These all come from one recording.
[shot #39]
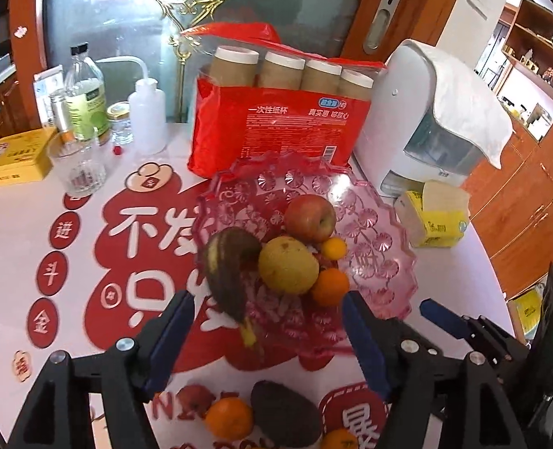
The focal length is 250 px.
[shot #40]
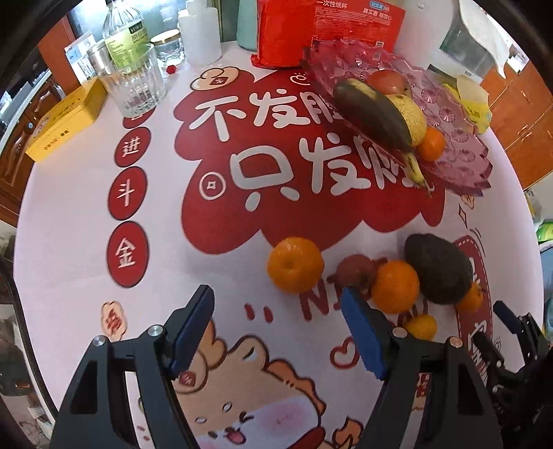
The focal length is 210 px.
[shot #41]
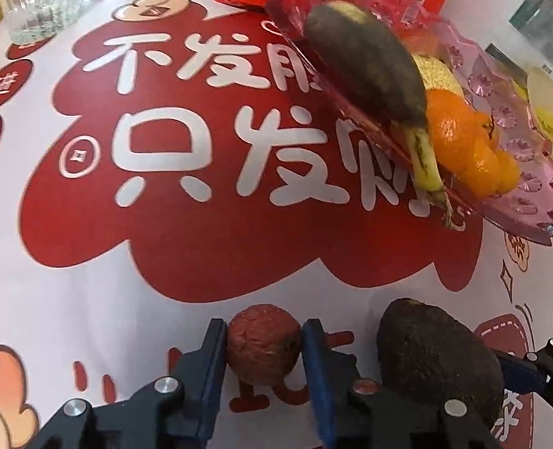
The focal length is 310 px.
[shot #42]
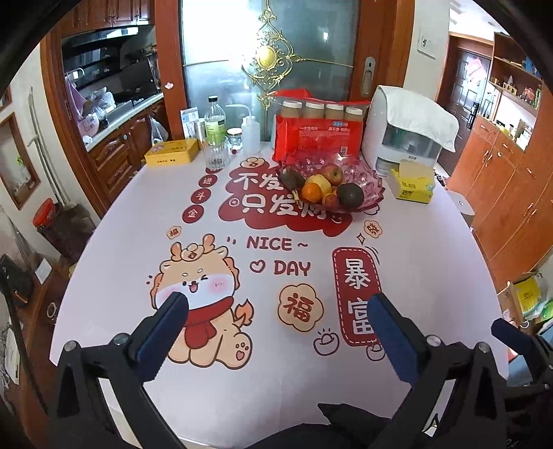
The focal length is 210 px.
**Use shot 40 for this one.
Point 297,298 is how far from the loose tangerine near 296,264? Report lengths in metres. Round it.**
0.04

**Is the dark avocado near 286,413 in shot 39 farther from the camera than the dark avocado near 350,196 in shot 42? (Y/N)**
N.

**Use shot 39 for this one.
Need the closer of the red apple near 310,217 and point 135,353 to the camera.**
point 135,353

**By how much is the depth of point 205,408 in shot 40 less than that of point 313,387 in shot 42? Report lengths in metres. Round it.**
0.13

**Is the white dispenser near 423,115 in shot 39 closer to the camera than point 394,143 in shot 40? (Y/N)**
N.

